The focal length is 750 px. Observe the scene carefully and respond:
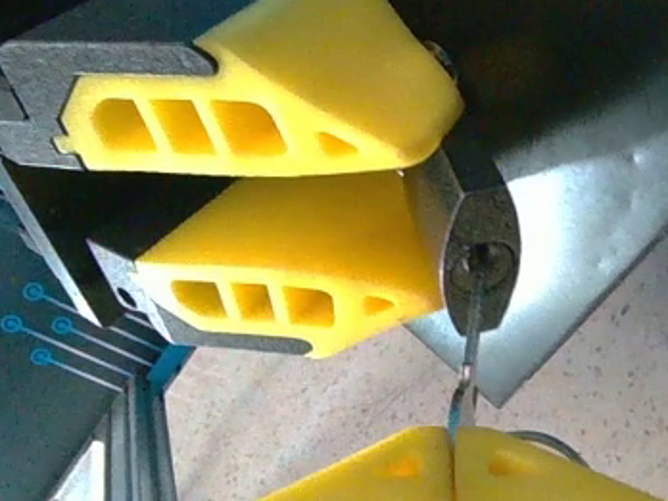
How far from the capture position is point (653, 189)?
0.127 m

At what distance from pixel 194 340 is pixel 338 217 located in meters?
0.045

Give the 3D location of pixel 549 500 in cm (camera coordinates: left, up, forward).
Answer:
(-2.1, -2.4, 7.2)

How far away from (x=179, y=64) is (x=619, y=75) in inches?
2.81

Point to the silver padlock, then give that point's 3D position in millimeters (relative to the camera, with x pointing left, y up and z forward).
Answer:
(480, 242), at (-23, 1, 116)

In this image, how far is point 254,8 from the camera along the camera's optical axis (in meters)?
0.118

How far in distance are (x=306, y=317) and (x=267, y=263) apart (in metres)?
0.014

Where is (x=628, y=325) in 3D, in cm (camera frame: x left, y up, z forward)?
(-12.1, -3.1, 30.1)

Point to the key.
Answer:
(469, 369)

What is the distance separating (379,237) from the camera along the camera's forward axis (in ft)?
0.466

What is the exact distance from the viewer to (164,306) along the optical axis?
0.528 feet

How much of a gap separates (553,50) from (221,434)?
1.597 feet

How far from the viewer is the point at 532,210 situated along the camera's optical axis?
0.155 meters

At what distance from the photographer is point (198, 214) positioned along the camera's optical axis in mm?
158

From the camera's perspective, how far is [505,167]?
0.153m

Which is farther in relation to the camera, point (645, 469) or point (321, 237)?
point (645, 469)

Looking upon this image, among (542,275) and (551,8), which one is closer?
(551,8)

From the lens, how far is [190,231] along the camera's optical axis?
0.156m

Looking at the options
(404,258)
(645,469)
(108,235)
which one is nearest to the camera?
(404,258)
